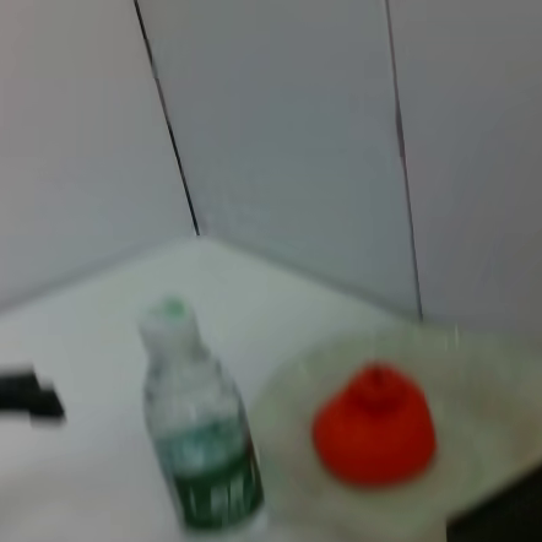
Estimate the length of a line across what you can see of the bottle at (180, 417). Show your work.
True span ≈ 5.6 cm
Edge pixels: (147, 426), (241, 403)
Span in the image = √((241 - 147)² + (426 - 403)²) = 97 px
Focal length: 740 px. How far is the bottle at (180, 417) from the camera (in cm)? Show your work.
Distance = focal length × true span / span in the image = 740 × 5.6 / 97 = 42.7 cm
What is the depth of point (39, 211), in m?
0.869
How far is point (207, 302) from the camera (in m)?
0.805
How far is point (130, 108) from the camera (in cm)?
89.3
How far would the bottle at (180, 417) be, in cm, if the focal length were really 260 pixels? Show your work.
Distance = focal length × true span / span in the image = 260 × 5.6 / 97 = 15.0 cm
